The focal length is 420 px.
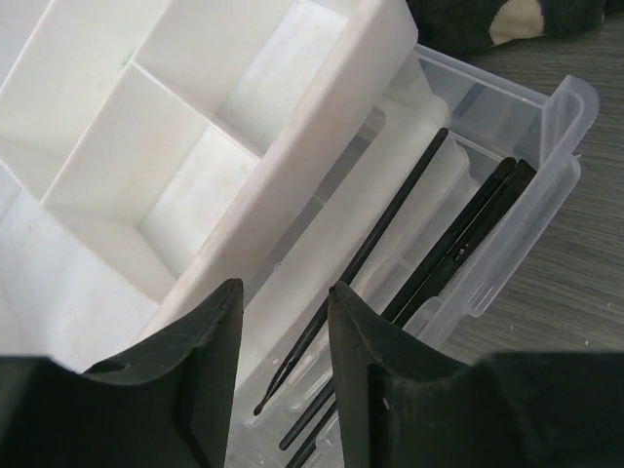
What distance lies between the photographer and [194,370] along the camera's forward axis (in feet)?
0.240

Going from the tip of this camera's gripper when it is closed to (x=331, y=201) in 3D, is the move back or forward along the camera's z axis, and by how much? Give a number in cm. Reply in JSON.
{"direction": "forward", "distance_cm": 6.9}

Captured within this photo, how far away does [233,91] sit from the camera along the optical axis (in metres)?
0.173

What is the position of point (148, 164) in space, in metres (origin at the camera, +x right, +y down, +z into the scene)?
(-0.067, -0.029, 0.170)

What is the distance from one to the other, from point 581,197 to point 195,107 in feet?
0.882

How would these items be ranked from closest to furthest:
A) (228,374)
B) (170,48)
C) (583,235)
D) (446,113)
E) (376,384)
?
1. (376,384)
2. (228,374)
3. (170,48)
4. (446,113)
5. (583,235)

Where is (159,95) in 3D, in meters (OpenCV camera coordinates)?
(-0.057, -0.051, 0.153)

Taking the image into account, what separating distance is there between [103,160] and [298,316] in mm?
119

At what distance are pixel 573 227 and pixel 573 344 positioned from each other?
0.253 feet

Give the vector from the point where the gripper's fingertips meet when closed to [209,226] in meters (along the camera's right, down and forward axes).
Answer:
(-0.031, -0.023, 0.018)

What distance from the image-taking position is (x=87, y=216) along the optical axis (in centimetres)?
16.2

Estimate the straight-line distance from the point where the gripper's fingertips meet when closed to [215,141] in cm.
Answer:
7.0

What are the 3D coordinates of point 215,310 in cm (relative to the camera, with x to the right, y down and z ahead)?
(-2.5, 2.0, 11.0)

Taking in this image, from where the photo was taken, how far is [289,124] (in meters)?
0.134

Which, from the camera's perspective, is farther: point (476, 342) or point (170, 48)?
point (476, 342)

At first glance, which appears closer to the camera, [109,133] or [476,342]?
[109,133]

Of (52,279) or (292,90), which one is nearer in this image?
(292,90)

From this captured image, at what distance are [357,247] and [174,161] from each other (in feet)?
0.324

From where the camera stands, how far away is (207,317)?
0.105 m

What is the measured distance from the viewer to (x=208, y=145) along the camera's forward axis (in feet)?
0.578

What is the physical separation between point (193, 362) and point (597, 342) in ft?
0.931

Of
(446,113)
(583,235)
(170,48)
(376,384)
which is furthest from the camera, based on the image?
(583,235)

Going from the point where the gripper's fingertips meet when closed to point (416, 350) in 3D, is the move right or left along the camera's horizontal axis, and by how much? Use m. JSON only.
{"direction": "right", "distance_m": 0.032}

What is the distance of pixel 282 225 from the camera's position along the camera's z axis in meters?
0.154

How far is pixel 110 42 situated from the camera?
0.178m

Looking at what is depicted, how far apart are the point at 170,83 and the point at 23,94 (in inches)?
2.66

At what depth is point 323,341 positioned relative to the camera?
220mm
